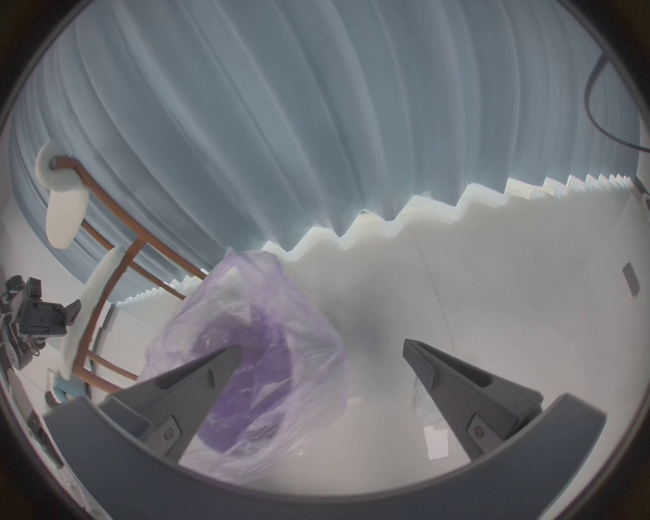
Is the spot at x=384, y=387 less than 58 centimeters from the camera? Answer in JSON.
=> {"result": true}
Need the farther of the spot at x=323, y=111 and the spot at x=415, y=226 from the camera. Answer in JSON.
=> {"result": "spot at x=415, y=226"}
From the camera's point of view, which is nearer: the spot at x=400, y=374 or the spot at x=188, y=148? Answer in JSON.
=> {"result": "spot at x=400, y=374"}
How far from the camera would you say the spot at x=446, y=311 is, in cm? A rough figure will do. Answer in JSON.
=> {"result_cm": 34}
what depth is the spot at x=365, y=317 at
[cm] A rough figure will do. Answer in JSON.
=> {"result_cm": 41}
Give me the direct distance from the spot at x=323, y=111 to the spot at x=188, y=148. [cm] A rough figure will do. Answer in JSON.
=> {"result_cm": 42}
